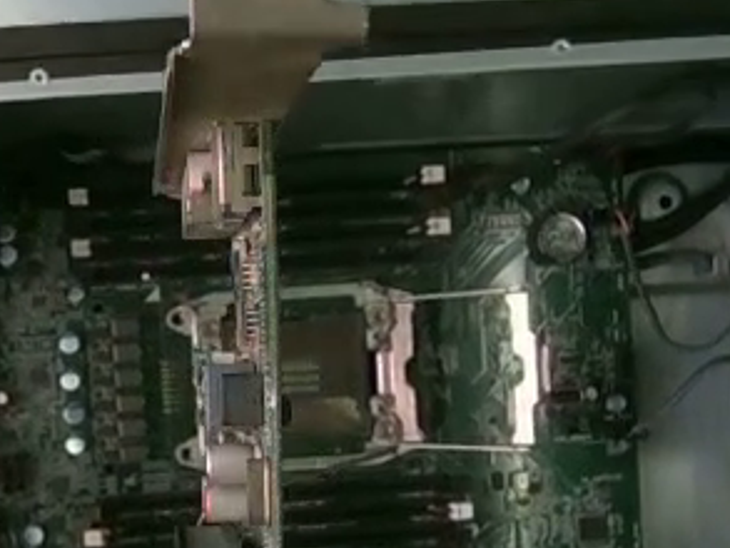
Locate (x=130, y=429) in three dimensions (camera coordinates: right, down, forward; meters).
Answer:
(-0.094, 0.063, 0.385)

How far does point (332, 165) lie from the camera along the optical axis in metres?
0.414

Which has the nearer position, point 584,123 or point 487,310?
point 584,123

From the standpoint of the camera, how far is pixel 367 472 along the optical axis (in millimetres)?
407

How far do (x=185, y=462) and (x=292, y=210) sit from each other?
11.3cm

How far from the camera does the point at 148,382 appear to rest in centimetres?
39.3

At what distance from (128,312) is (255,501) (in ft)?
0.859

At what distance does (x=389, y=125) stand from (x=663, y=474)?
7.63 inches

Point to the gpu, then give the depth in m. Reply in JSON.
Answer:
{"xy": [237, 494], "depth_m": 0.147}

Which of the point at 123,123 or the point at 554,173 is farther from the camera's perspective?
the point at 554,173

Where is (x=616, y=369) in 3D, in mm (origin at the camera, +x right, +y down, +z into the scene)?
(103, 41, 431)

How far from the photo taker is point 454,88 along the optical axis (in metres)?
0.335

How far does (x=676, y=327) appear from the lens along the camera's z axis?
0.450 metres

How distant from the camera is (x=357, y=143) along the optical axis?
410 millimetres

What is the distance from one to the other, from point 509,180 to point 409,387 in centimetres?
9.7

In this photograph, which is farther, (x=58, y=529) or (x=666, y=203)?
(x=666, y=203)

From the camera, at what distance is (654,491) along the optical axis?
0.439 m

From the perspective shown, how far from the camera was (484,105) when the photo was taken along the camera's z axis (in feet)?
1.189

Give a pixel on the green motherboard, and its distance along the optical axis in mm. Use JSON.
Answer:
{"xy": [502, 514], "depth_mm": 418}
